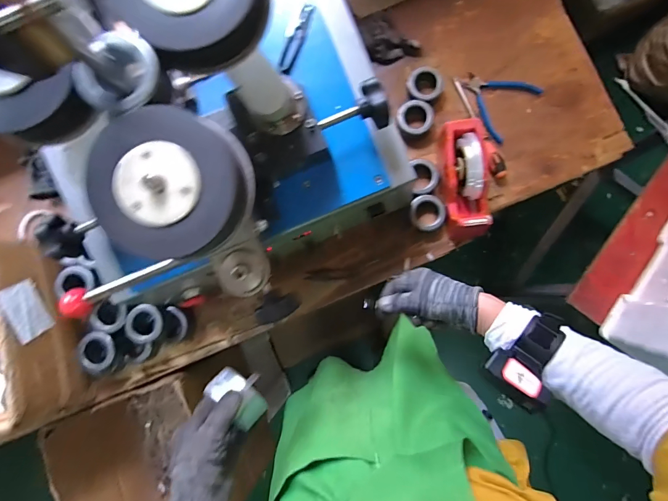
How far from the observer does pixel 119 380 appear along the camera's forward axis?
2.527 feet

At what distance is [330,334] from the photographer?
129.7cm

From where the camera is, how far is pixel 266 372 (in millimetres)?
1299

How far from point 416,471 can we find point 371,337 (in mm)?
924

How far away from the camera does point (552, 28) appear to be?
0.693 meters

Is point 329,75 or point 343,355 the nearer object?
point 329,75

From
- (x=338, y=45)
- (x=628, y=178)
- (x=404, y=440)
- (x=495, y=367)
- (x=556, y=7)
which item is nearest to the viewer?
(x=495, y=367)

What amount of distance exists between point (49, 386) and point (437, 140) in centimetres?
80.0

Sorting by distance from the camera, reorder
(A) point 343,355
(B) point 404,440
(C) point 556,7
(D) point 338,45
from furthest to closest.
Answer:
(A) point 343,355
(C) point 556,7
(D) point 338,45
(B) point 404,440

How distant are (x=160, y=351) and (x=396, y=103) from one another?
0.670 meters

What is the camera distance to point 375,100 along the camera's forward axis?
0.469m

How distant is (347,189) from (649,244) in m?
0.532

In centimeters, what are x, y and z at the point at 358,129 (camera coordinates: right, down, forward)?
(3.7, -17.3, 53.7)

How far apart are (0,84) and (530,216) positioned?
1359mm

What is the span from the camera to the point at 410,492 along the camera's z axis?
301mm

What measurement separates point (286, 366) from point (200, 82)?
99.9cm

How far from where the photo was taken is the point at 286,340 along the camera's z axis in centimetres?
132.2

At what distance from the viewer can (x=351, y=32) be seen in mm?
542

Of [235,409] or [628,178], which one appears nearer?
[235,409]

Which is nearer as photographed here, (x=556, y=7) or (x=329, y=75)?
(x=329, y=75)

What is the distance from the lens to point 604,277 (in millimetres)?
610

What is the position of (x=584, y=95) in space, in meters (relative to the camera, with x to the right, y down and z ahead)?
(0.473, -0.291, 0.669)

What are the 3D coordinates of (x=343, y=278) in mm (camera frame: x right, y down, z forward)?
(22, 55, 733)
